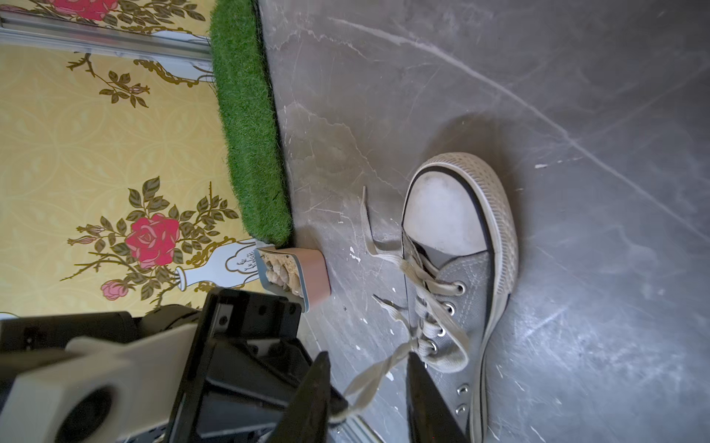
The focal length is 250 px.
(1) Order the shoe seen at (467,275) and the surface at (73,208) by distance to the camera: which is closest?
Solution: the shoe seen at (467,275)
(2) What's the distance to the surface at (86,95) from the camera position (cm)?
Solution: 54.0 centimetres
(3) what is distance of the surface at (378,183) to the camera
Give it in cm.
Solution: 27.0 centimetres
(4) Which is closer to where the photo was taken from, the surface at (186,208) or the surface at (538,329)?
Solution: the surface at (538,329)
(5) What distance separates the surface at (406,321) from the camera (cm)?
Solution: 27.8 centimetres
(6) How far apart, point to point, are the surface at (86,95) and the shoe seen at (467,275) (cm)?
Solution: 81.8 centimetres
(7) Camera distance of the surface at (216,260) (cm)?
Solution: 72.8 centimetres
